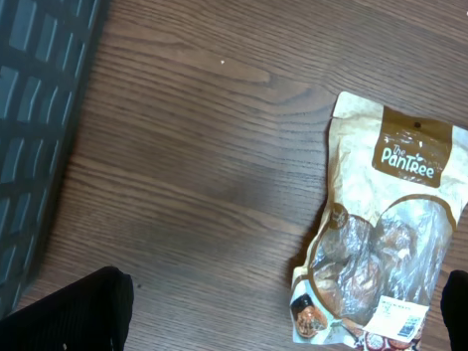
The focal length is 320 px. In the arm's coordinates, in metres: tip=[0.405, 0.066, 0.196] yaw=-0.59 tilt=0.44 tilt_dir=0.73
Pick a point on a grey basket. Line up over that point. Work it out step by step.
Grey basket: pixel (31, 32)
Where the gripper would land: (252, 202)
Offset right in the picture ≈ -0.124 m
Offset up in the picture ≈ 0.106 m
Picture right, in the arm's axes = (cos(yaw), sin(yaw)) = (cos(-0.59), sin(-0.59)) = (0.831, -0.556)
Picture up, in the arm's axes = (-sin(yaw), cos(yaw)) = (0.556, 0.831)
Move = offset right × picture right + offset up × picture up = -0.124 × (0.831, -0.556) + 0.106 × (0.556, 0.831) = (-0.044, 0.157) m
Goal = tip + move = (0.405, 0.066) + (-0.044, 0.157) = (0.361, 0.223) m
Length of the move = √((-0.044)² + 0.157²) = 0.163 m
Lined up before moving (within 0.02 m)? 0.163 ≥ 0.02, so no
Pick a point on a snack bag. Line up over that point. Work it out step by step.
Snack bag: pixel (408, 161)
Where the gripper would land: (252, 202)
Offset right in the picture ≈ 0.139 m
Offset up in the picture ≈ 0.039 m
Picture right, in the arm's axes = (cos(yaw), sin(yaw)) = (cos(-0.59), sin(-0.59)) = (0.831, -0.556)
Picture up, in the arm's axes = (-sin(yaw), cos(yaw)) = (0.556, 0.831)
Move = offset right × picture right + offset up × picture up = 0.139 × (0.831, -0.556) + 0.039 × (0.556, 0.831) = (0.137, -0.045) m
Goal = tip + move = (0.405, 0.066) + (0.137, -0.045) = (0.542, 0.021) m
Length of the move = √(0.137² + (-0.045)²) = 0.144 m
Lined up before moving (within 0.02 m)? 0.144 ≥ 0.02, so no
